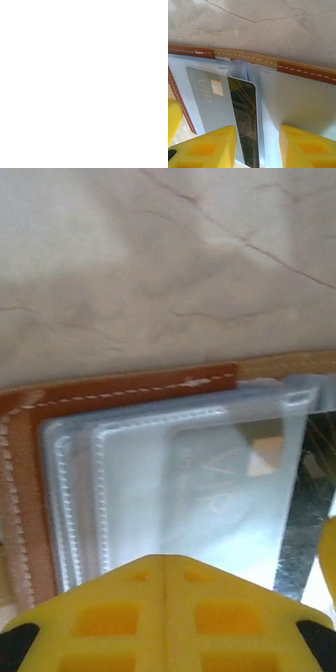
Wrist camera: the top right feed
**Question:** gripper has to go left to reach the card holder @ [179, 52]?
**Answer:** yes

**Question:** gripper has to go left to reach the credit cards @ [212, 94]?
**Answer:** yes

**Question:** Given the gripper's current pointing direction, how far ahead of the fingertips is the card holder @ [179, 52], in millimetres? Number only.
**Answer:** 37

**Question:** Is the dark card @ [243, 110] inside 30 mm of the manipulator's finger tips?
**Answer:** yes

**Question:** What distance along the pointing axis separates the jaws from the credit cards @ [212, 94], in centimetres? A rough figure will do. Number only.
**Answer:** 2

